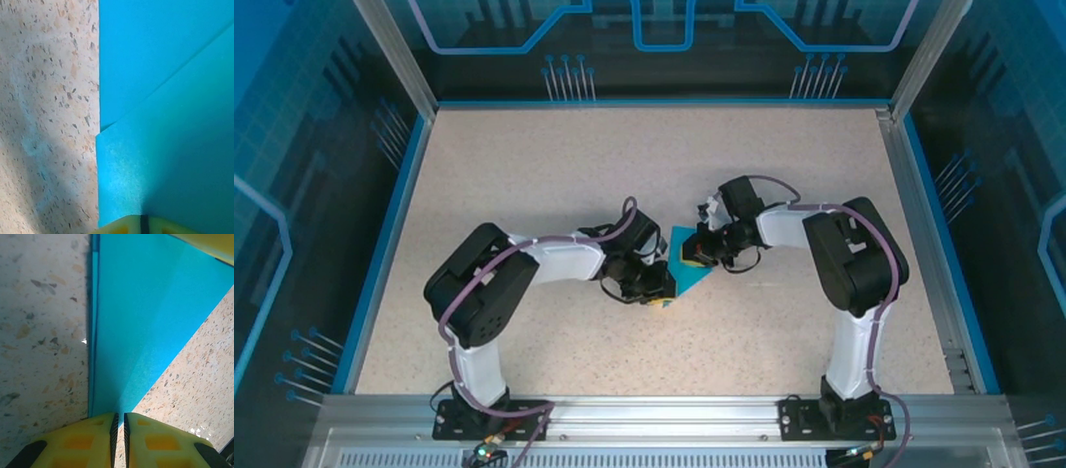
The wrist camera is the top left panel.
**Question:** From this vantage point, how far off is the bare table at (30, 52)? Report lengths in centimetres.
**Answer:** Around 12.6cm

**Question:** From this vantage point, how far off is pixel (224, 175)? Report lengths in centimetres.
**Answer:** Around 6.4cm

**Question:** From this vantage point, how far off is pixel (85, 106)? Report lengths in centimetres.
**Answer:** Around 10.3cm

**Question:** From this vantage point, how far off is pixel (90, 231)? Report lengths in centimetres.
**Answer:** Around 13.2cm

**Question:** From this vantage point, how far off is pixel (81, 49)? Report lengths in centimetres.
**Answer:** Around 9.5cm

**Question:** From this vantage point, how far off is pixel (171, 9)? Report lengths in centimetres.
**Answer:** Around 6.2cm

